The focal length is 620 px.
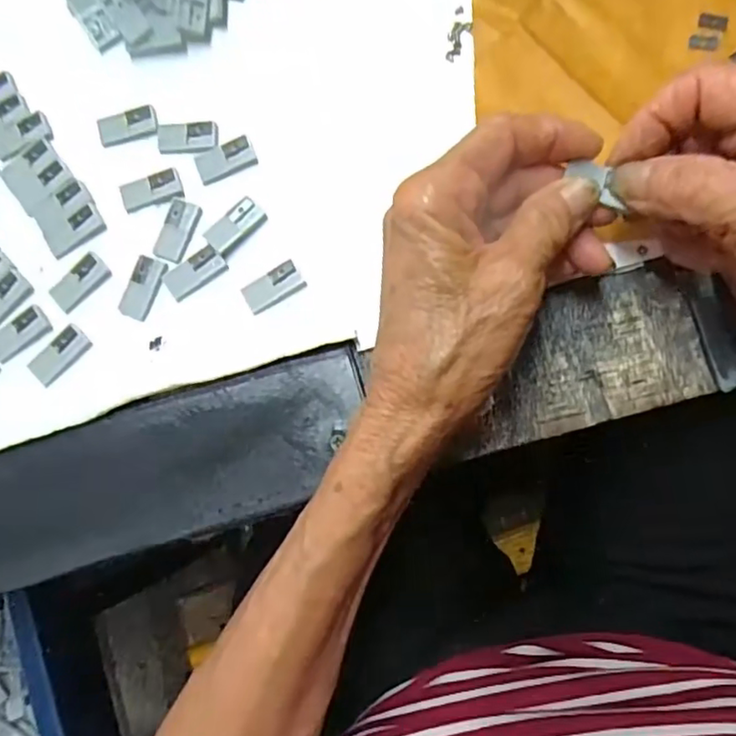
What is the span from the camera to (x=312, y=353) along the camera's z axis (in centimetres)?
26.0

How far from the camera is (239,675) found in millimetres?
213

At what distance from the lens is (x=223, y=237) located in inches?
10.80

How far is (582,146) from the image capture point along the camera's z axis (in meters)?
0.219

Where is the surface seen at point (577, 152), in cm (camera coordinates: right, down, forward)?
(7.4, -7.6, 21.9)

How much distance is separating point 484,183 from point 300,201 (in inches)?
4.02

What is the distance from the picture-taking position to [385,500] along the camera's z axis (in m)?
0.204

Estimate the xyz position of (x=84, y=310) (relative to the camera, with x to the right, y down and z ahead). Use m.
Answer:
(-0.128, -0.026, 0.278)

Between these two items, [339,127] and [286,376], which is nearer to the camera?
[286,376]

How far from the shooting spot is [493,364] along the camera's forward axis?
0.637ft

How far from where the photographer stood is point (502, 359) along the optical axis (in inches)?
7.65

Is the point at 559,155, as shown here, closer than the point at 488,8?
Yes

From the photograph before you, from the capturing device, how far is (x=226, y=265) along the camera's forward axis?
0.275 metres

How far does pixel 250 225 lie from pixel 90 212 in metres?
0.075

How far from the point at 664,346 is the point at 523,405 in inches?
2.52

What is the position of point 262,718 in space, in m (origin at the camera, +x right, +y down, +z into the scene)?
(-0.037, 0.122, 0.215)

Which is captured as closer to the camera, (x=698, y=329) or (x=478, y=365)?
(x=478, y=365)

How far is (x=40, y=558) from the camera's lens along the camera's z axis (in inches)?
10.20

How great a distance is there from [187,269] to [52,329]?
2.63 inches

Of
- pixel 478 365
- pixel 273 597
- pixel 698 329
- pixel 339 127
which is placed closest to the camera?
pixel 478 365

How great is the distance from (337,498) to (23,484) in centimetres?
14.6

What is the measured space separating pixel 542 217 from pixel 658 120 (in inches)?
2.13

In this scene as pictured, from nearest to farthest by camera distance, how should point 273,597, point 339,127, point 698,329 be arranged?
point 273,597 < point 698,329 < point 339,127
